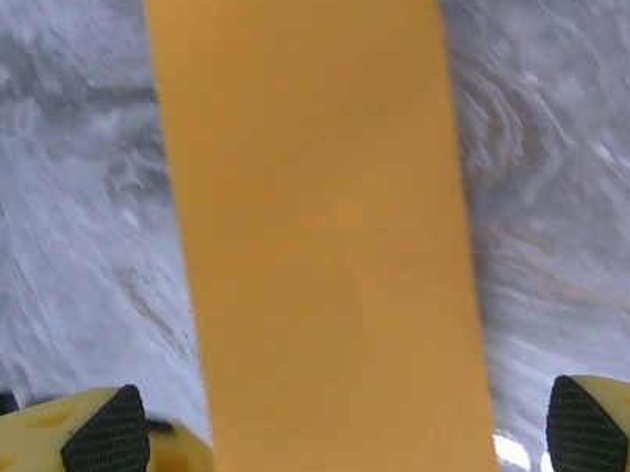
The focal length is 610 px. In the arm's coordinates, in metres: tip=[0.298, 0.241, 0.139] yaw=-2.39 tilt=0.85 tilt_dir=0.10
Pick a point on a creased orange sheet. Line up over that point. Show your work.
Creased orange sheet: pixel (283, 314)
Going straight down, the gripper lands at: (618, 300)
Gap right in the picture ~ -0.058 m
Gap up in the picture ~ 0.002 m
Picture right, in the arm's axes = (cos(yaw), sin(yaw)) = (cos(-2.39), sin(-2.39)) = (-0.731, -0.683)
Picture up, in the arm's axes = (-sin(yaw), cos(yaw)) = (0.683, -0.731)
Move = gap right * picture right + gap up * picture up = -0.058 * (-0.731, -0.683) + 0.002 * (0.683, -0.731) = (0.044, 0.038) m
Goal = tip + move = (0.298, 0.241) + (0.044, 0.038) = (0.342, 0.279) m
Length of the move = sqrt(0.044**2 + 0.038**2) = 0.058 m
Lined up already (within 0.02 m)? 0.058 >= 0.02, so no
